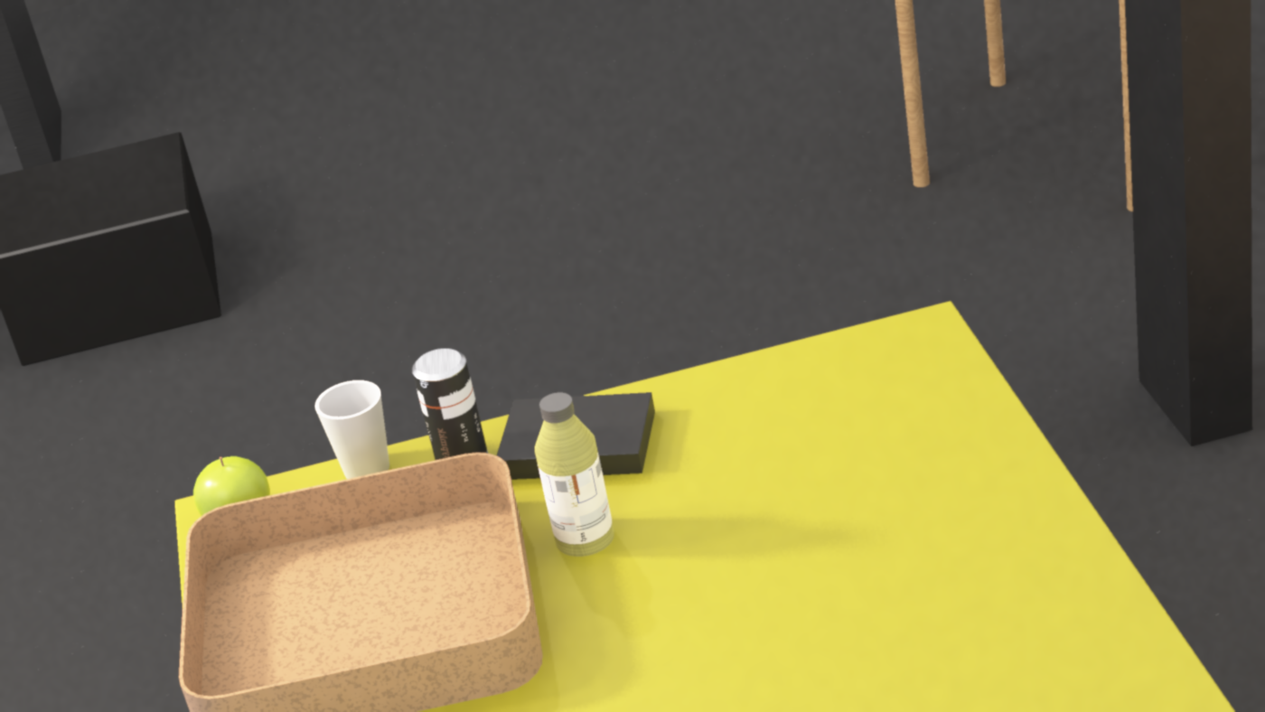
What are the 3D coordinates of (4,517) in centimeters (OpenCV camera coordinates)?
(-97.0, 24.9, 338.8)

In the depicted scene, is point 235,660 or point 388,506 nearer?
point 235,660

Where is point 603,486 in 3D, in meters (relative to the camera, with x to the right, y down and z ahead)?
(-0.027, 0.122, 2.040)

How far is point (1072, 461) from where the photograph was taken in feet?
10.11

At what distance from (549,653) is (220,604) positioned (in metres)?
0.34

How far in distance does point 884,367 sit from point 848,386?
4.6cm

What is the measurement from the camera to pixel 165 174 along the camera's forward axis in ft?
12.48

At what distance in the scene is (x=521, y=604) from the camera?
6.585ft

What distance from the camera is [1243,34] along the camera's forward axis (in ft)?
8.98

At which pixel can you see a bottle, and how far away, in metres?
[572, 480], 2.008 metres

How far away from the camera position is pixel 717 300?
11.768 ft

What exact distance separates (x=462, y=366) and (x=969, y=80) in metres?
2.19

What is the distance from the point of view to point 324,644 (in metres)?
2.00

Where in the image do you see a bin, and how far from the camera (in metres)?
[361,594], 2.056 metres

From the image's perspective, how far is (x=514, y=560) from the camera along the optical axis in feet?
6.77

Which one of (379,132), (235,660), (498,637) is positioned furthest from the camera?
(379,132)

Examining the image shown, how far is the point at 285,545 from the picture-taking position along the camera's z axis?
7.022 feet

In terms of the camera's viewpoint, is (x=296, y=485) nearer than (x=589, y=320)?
Yes

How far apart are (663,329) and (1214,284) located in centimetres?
95.3
